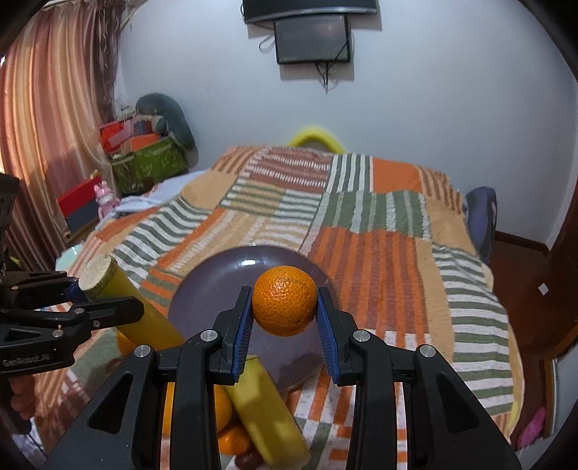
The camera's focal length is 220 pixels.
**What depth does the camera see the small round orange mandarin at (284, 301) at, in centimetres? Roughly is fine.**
10

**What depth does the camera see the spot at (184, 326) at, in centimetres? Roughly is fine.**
22

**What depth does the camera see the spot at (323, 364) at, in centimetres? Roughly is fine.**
19

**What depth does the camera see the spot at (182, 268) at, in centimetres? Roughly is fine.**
31

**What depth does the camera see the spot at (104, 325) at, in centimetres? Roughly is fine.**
10

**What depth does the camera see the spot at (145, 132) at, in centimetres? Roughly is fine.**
121

